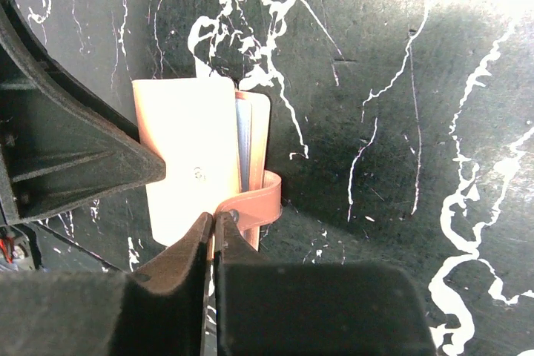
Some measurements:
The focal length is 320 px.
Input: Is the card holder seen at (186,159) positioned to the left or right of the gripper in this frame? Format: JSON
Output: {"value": "left"}
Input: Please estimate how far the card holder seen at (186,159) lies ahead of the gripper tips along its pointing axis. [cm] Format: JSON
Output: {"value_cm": 4.1}
